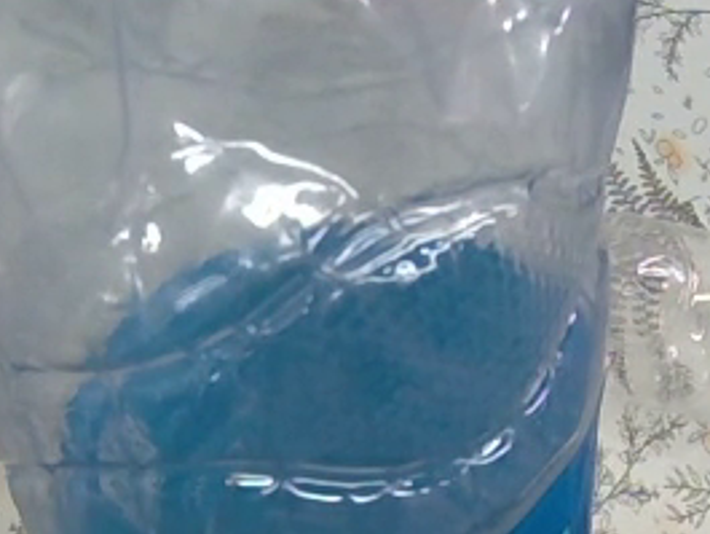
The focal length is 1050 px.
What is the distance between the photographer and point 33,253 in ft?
0.278

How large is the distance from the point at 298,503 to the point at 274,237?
21mm

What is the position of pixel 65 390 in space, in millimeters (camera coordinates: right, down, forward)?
(-23, 10, 83)

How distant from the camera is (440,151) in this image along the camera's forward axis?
0.090m

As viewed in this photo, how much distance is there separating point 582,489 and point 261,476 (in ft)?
0.107

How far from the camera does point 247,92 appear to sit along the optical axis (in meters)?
0.088

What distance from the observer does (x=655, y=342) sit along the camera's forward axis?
404 mm

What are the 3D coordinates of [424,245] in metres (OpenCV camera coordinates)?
(0.006, -0.002, 0.087)

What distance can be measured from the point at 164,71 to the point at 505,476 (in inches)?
1.71

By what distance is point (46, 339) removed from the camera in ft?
0.274

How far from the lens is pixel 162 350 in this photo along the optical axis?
0.082m

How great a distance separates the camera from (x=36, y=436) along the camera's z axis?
85 mm

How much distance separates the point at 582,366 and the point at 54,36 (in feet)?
0.173

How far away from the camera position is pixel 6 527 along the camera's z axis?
0.296 meters

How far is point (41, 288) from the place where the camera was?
0.084 m

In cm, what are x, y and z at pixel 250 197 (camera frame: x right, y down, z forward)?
(-0.8, -0.5, 8.6)

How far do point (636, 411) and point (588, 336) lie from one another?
12.11 inches
